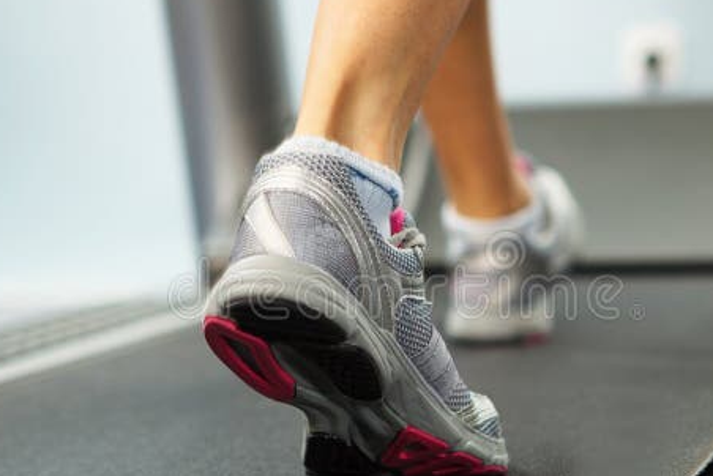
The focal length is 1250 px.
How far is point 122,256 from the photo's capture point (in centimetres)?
304

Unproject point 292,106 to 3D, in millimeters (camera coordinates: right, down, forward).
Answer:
(-122, -252, 2408)

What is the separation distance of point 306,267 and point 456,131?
0.72 metres

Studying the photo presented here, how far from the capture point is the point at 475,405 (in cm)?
95

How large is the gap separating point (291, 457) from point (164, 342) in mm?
682

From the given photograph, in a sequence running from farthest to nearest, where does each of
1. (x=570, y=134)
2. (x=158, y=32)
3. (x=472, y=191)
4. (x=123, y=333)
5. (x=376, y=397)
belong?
1. (x=158, y=32)
2. (x=570, y=134)
3. (x=123, y=333)
4. (x=472, y=191)
5. (x=376, y=397)

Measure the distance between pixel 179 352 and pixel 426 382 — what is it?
2.62ft

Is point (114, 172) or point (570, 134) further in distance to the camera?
point (114, 172)

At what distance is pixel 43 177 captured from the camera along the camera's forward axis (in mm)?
3074

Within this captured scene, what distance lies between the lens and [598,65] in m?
2.51

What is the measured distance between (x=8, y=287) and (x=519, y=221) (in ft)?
6.37

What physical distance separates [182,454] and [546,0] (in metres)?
1.65

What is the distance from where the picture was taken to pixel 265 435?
1.16 m

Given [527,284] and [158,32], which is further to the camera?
[158,32]

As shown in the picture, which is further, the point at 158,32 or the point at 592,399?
the point at 158,32

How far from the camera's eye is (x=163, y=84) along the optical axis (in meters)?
2.95

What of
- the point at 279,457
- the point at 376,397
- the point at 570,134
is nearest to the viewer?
the point at 376,397

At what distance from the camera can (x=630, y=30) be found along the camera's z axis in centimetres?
246

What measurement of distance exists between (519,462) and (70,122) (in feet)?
7.29

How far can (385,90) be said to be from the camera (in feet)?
2.90

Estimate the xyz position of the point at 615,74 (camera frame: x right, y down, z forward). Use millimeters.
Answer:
(525, -330, 2515)

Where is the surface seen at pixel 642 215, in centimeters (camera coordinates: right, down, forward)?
(48, -4, 209)

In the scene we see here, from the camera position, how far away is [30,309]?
304 cm
